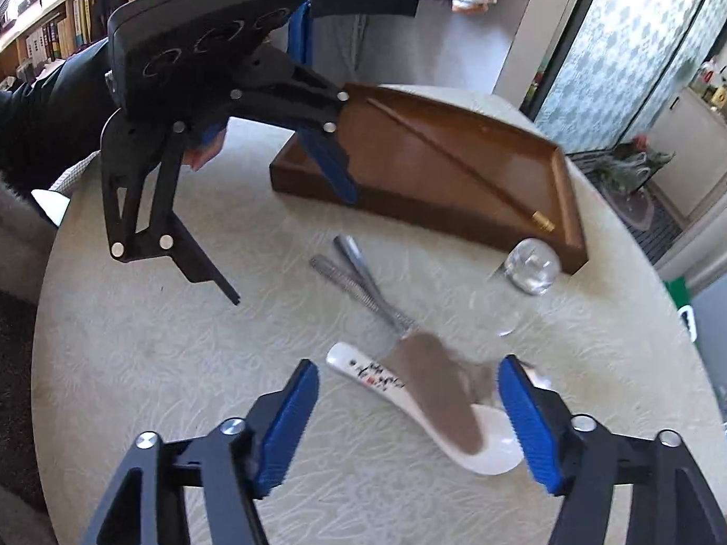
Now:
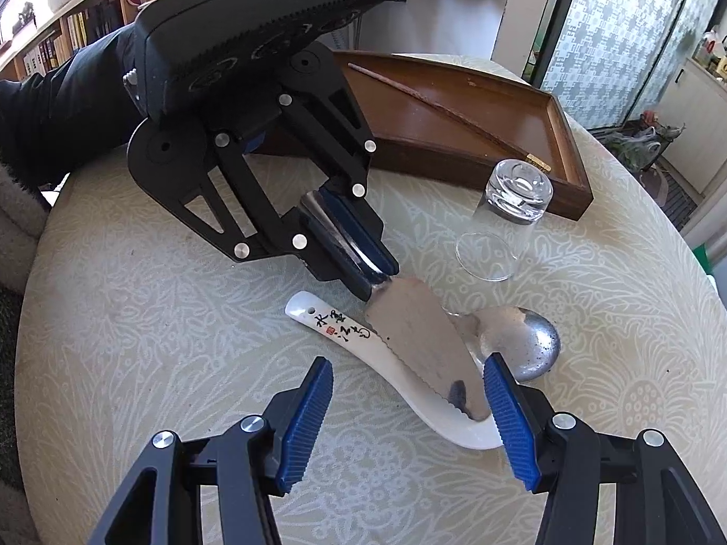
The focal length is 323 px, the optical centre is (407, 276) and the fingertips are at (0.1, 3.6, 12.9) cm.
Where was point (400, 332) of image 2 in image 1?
[421, 376]
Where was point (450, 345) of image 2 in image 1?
[465, 389]
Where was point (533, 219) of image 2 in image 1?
[539, 294]
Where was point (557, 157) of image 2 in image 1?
[558, 213]
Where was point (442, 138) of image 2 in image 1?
[455, 191]
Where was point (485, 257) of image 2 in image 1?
[493, 311]
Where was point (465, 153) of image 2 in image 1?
[477, 209]
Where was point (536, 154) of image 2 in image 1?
[541, 212]
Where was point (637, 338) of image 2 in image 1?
[615, 380]
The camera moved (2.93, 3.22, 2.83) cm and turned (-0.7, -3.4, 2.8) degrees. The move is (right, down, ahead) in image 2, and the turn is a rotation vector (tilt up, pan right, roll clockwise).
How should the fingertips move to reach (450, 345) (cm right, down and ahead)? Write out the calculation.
Same point in image 1: (465, 389)
Lens distortion: too large to triangulate
Depth ≈ 15.0 cm
Right of the camera = (x - centre x) · depth / focal length = (450 - 407) · 15.0 / 323 = 2.0 cm
Down from the camera = (y - centre y) · depth / focal length = (345 - 276) · 15.0 / 323 = 3.2 cm
Offset = (right, down, depth) - fingertips = (2.0, 3.2, 15.0) - (0.1, 3.6, 12.9) = (1.9, -0.4, 2.1) cm
Between the fingers? no
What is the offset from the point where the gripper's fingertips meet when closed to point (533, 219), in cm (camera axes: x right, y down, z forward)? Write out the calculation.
Same point in image 1: (539, 294)
Lens distortion: too large to triangulate
Depth ≈ 15.1 cm
Right of the camera ≈ 6.3 cm
Down from the camera ≈ -2.9 cm
Offset = (right, down, depth) - fingertips = (6.3, -2.9, 15.1) - (0.1, 3.6, 12.9) = (6.2, -6.5, 2.2) cm
Between the fingers? no
